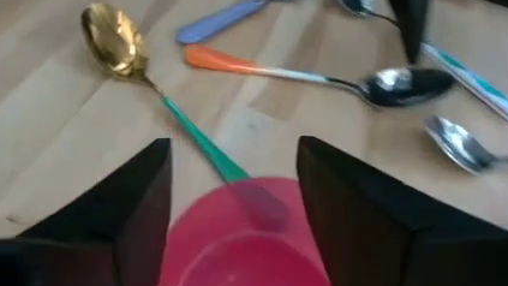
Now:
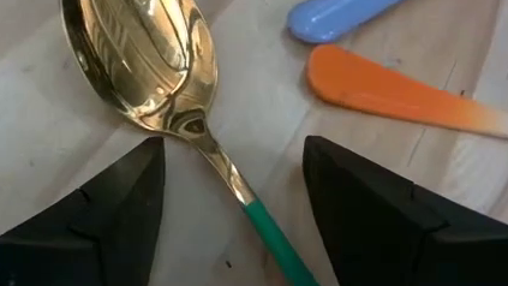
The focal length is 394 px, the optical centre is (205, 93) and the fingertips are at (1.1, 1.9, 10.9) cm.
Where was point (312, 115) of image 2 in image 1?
[189, 72]
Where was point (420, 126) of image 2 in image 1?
[233, 73]
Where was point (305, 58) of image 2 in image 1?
[184, 50]
